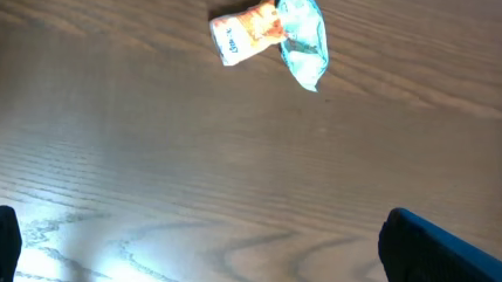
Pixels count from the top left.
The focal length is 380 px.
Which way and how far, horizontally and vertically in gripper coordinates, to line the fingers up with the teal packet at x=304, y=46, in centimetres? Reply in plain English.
The sideways and vertical offset from the gripper's axis to the teal packet at x=304, y=46 is 11.7 centimetres to the right and 6.1 centimetres down.
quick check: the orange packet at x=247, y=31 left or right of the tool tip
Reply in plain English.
For alignment with the orange packet at x=247, y=31, the direction of travel is right.
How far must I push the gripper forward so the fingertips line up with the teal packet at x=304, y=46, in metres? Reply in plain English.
Ignoring sideways offset, the teal packet at x=304, y=46 is ahead of the fingertips along the gripper's axis by 0.323 metres.
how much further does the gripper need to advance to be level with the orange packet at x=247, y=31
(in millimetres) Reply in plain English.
The forward distance from the fingertips along the gripper's axis to the orange packet at x=247, y=31 is 317 millimetres.
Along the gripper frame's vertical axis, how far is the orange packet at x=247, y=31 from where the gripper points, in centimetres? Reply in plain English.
In gripper coordinates, the vertical correction needed to align with the orange packet at x=247, y=31 is 4.3 centimetres down.
